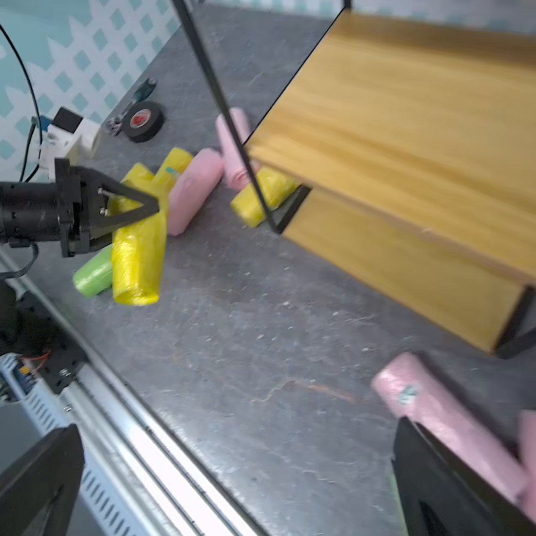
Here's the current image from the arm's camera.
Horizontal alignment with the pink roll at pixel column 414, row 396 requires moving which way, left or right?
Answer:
right
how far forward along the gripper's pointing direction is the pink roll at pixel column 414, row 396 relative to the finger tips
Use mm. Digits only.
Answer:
173
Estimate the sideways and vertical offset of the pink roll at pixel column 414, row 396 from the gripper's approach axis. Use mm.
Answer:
176 to the right and 162 down
